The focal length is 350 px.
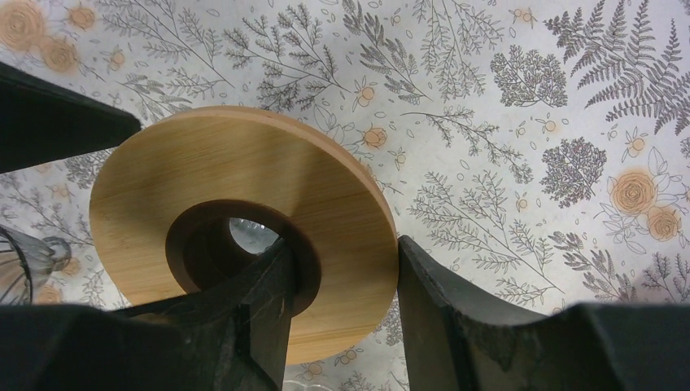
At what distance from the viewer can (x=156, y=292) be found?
0.146 meters

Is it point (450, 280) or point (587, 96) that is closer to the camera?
point (450, 280)

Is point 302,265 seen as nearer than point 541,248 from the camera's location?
Yes

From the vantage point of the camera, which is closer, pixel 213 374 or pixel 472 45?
pixel 213 374

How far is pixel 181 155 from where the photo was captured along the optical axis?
0.114m

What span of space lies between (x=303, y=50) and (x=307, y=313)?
239mm

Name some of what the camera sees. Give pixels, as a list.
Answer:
- ring (245,186)

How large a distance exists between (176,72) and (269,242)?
0.560 feet

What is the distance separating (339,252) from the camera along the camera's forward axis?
0.127 meters

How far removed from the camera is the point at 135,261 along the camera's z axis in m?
0.138

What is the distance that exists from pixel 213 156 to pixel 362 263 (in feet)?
0.207

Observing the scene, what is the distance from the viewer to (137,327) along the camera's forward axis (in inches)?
1.65

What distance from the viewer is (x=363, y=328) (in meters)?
0.145

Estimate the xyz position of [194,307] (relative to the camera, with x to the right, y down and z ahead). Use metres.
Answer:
(-0.033, 0.023, 0.074)

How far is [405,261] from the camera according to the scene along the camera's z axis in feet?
0.392

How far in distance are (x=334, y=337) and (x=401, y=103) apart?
0.220m

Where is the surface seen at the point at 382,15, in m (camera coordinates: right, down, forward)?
(0.030, -0.158, 0.302)

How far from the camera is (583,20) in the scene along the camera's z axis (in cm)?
30.2
